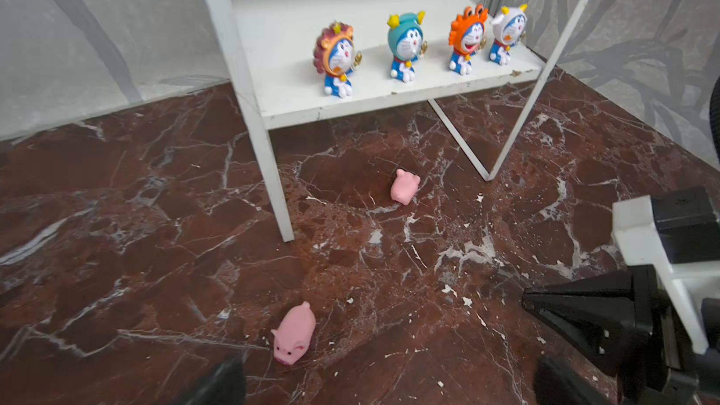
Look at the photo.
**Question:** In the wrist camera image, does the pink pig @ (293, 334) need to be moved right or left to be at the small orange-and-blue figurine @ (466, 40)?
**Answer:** right

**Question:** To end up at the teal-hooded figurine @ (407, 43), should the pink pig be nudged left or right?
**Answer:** right

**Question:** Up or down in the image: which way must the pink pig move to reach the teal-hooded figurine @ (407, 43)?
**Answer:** up

